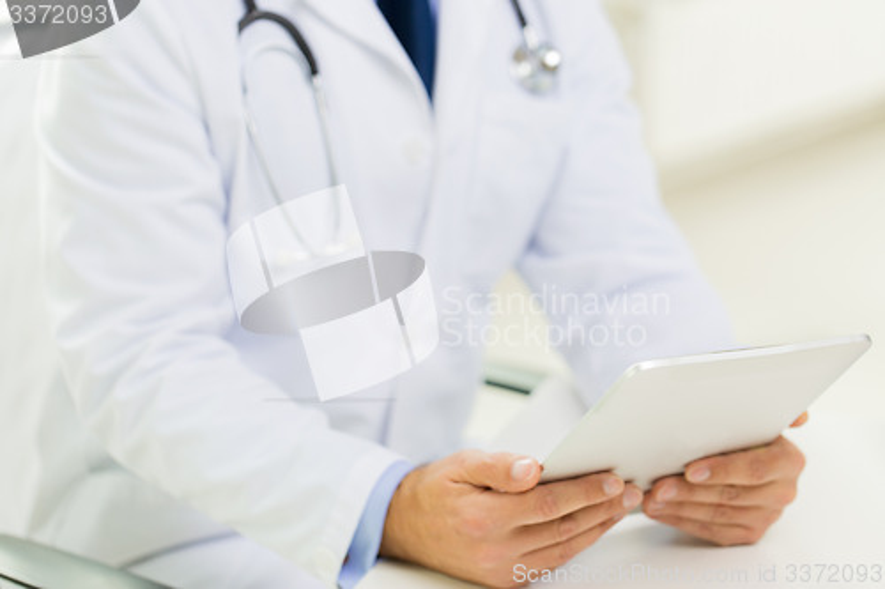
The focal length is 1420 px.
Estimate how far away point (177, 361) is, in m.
1.009
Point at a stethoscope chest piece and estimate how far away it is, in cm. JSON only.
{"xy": [537, 68], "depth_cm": 124.4}
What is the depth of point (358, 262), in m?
1.003
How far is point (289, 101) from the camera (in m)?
1.052
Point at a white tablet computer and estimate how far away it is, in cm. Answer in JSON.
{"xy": [698, 407], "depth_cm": 96.4}
